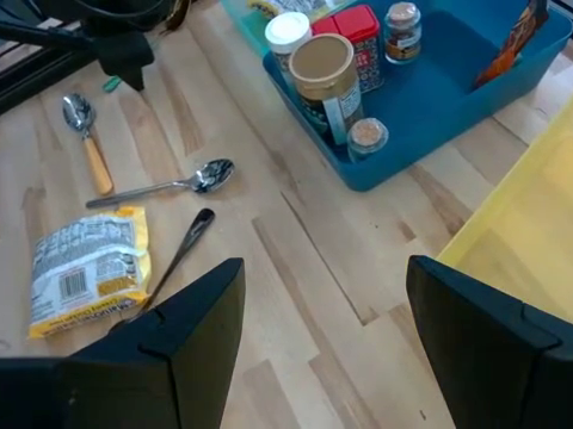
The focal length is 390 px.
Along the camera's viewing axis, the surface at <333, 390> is 13 in out.
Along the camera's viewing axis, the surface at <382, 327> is 13 in out.
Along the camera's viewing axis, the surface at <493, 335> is 3 in out.
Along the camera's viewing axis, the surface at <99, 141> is 21 in out.
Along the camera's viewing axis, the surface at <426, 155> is 16 in out.
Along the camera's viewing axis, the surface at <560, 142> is 14 in out.
